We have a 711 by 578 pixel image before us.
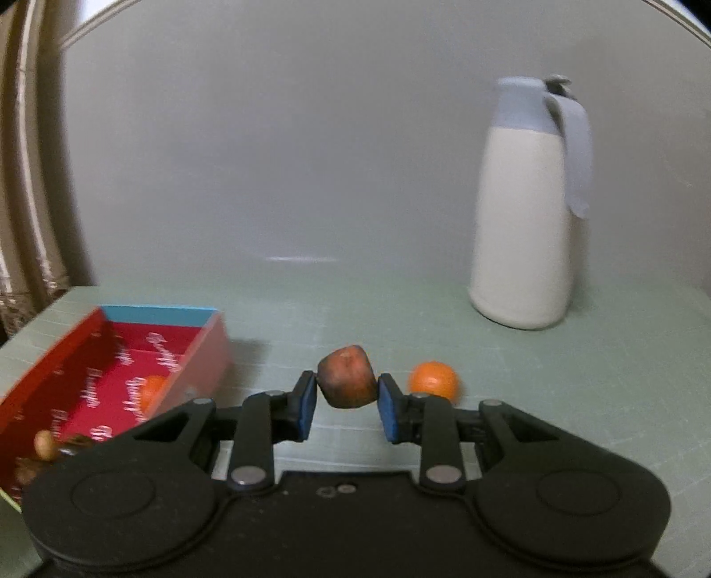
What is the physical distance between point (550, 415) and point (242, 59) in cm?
54.0

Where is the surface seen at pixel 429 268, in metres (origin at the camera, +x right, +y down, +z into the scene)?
(0.112, -0.048, 0.447)

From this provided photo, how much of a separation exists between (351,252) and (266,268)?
0.435ft

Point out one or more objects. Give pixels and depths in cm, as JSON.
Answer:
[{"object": "green checked counter", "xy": [578, 378], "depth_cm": 24.7}, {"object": "tangerine", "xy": [433, 381], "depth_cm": 22.5}, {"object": "tall white jug", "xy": [525, 209], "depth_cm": 27.0}, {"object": "red box", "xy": [196, 356], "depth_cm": 22.4}]

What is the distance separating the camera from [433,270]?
44.8 centimetres

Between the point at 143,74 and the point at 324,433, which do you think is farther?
the point at 143,74

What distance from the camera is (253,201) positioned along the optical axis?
43.6cm

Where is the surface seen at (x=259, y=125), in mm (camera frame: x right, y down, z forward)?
(-123, -240, 386)

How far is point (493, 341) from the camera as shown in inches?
12.34

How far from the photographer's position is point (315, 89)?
1.174ft

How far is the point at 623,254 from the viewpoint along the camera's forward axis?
0.383 metres

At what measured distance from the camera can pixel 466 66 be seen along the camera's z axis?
12.51 inches

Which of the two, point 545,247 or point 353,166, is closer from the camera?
point 545,247

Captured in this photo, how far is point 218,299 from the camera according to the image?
431 mm

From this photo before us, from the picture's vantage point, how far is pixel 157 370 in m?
0.281

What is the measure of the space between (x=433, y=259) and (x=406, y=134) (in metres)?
0.173

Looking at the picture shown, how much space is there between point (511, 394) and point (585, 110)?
1.308 ft

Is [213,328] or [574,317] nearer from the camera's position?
[213,328]
